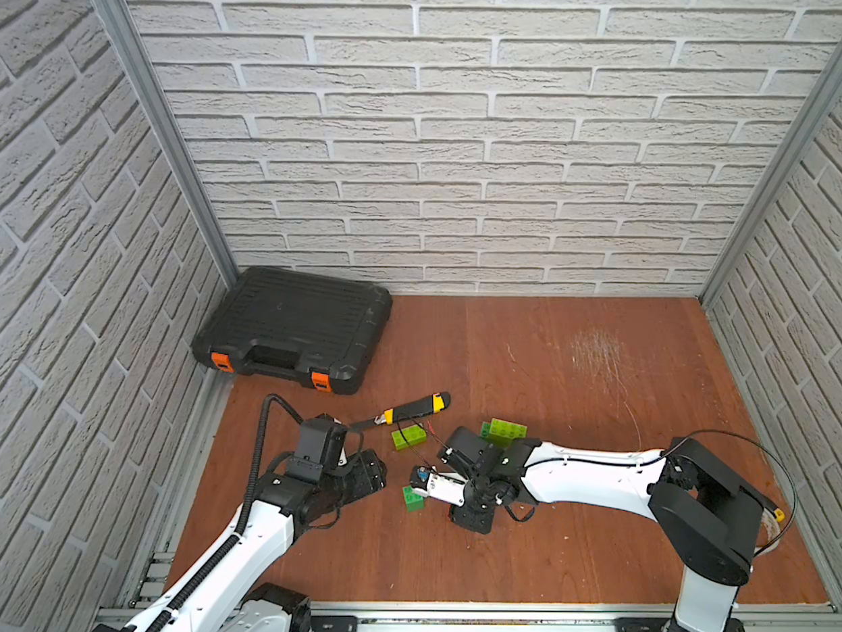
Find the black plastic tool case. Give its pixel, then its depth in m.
(279, 322), 1.079 m
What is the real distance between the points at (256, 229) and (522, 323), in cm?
65.9
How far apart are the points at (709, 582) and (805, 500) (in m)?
0.591
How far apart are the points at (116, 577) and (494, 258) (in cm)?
97.0
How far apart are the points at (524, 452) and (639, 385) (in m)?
0.527
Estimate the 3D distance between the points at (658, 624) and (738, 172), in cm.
88.1
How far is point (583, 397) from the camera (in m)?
1.056
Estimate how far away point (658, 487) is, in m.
0.490
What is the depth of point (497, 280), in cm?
123.7
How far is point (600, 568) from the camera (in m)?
0.835
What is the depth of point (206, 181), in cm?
102.7
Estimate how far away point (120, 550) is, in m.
0.832
